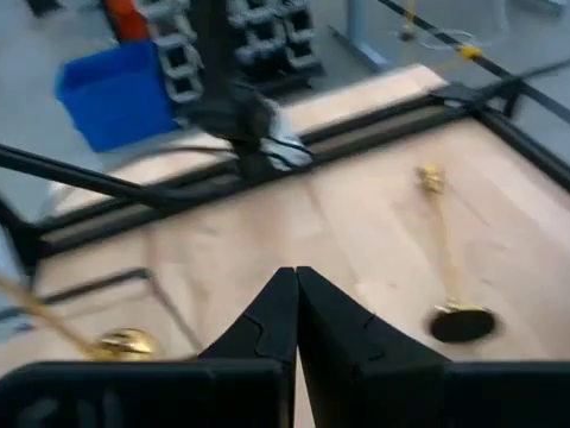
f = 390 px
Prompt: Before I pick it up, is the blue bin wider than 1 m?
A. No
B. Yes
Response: A

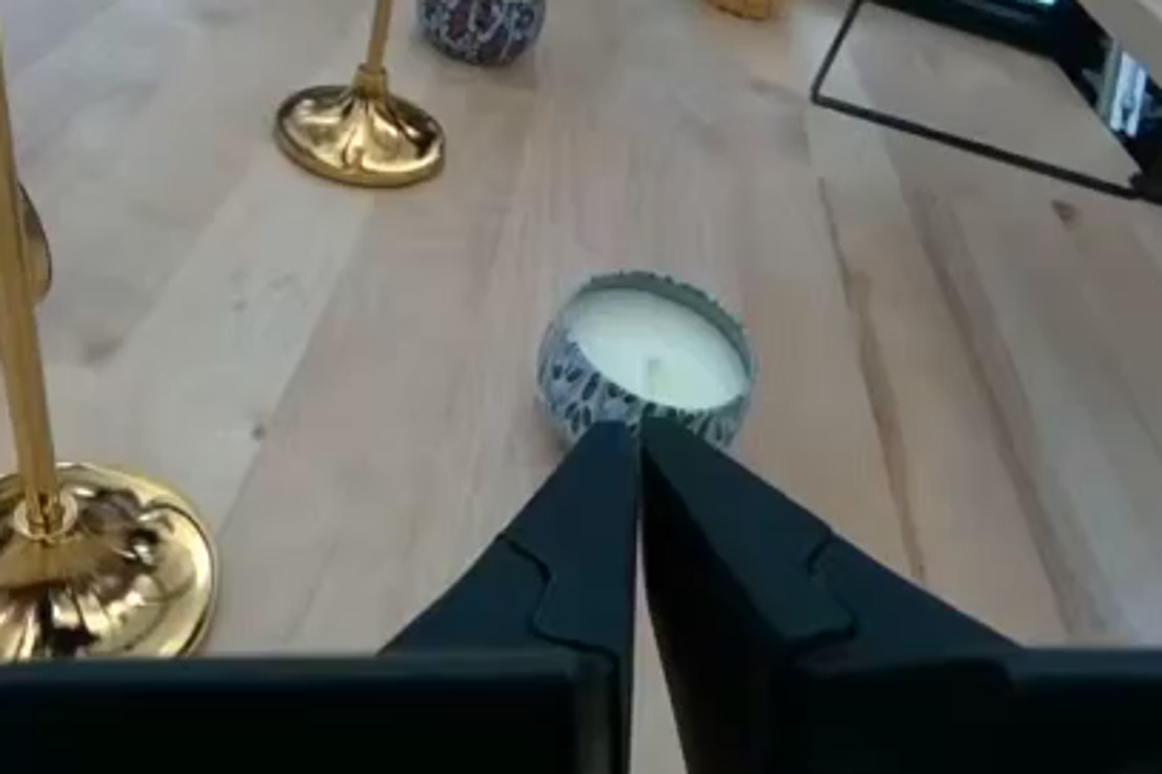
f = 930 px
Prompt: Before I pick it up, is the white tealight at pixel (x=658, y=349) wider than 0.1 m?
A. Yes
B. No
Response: B

